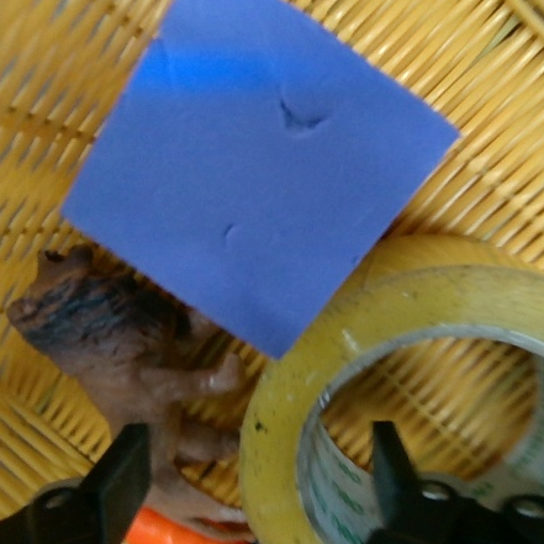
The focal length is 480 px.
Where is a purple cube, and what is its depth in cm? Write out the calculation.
Pixel: (253, 201)
Opposite edges: (163, 286), (335, 38)
Span in the image = sqrt((335 - 163)^2 + (286 - 38)^2) = 302 px
Real span ≈ 5.7 cm
Depth = focal length * real span / span in the image = 480 * 5.7 / 302 = 9.1 cm
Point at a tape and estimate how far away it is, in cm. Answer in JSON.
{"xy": [288, 397], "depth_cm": 12.0}
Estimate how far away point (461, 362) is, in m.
0.155
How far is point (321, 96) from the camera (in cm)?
8.5
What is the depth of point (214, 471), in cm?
17.0
